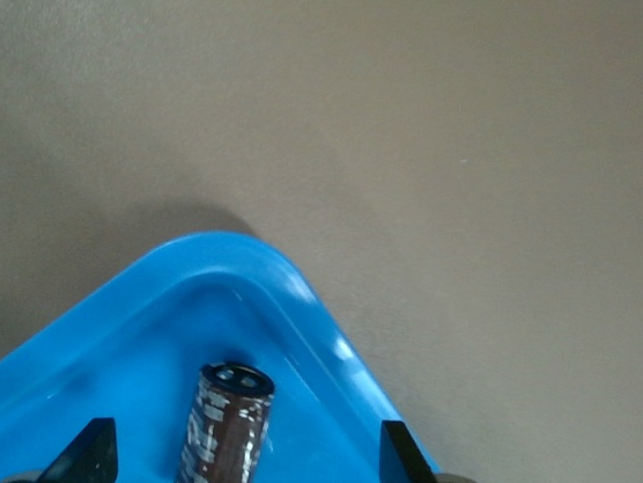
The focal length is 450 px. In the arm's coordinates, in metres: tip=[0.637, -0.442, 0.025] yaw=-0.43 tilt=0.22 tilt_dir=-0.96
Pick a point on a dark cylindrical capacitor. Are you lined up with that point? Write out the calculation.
Dark cylindrical capacitor: pixel (228, 419)
Going straight down, the gripper lands at: (248, 444)
Gap right in the image ≈ -0.008 m
Gap up in the image ≈ 0.013 m
Image right, in the arm's axes = (cos(yaw), sin(yaw)) = (cos(-0.43), sin(-0.43)) = (0.909, -0.417)
Image up, in the arm's axes = (-sin(yaw), cos(yaw)) = (0.417, 0.909)
Move = gap right × image right + gap up × image up = -0.008 × (0.909, -0.417) + 0.013 × (0.417, 0.909) = (-0.002, 0.015) m
New position = tip + move = (0.637, -0.442) + (-0.002, 0.015) = (0.635, -0.427) m
Distance to move = √((-0.002)² + 0.015²) = 0.015 m
Lined up (within 0.02 m)? 0.015 < 0.02, so yes
